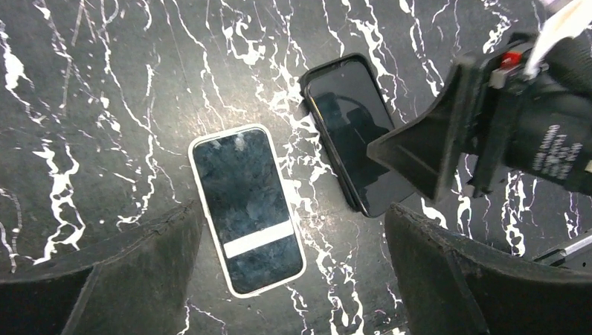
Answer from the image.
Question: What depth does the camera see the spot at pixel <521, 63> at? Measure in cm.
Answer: roughly 17.6 centimeters

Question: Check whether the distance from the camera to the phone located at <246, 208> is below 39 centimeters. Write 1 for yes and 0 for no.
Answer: 1

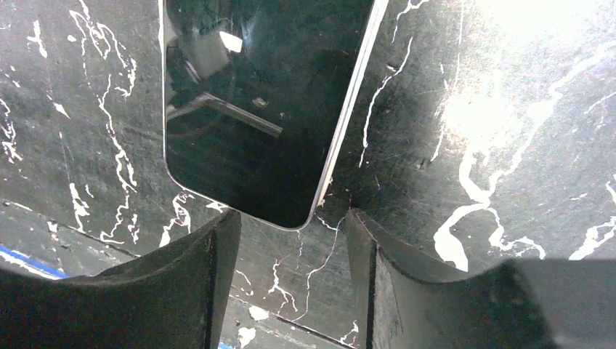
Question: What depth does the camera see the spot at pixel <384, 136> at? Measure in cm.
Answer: roughly 12.8 centimeters

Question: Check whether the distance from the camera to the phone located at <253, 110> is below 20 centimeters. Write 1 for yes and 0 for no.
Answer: 1

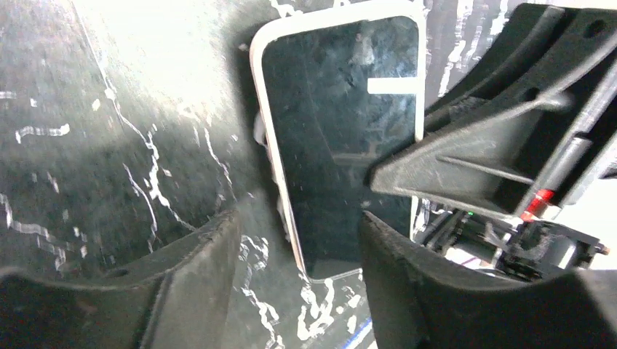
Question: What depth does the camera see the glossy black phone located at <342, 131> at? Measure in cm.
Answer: roughly 14.9 centimeters

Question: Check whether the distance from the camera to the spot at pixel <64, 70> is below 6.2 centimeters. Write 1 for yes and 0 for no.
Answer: 0

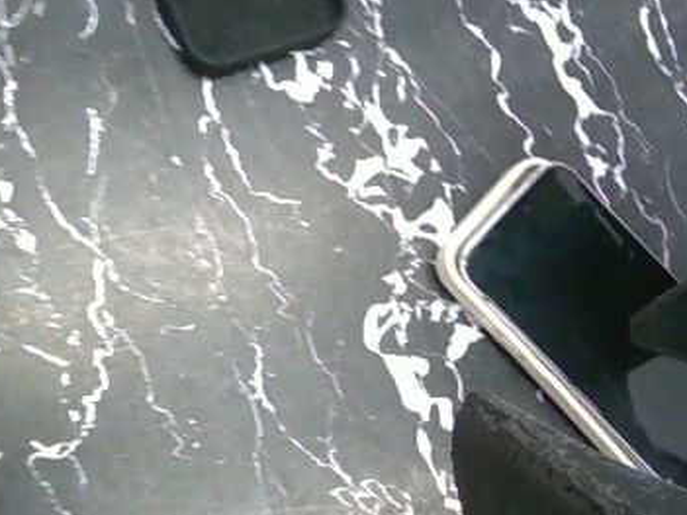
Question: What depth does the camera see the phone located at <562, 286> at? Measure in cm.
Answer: roughly 38.2 centimeters

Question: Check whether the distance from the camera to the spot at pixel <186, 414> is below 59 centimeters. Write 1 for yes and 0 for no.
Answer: 1

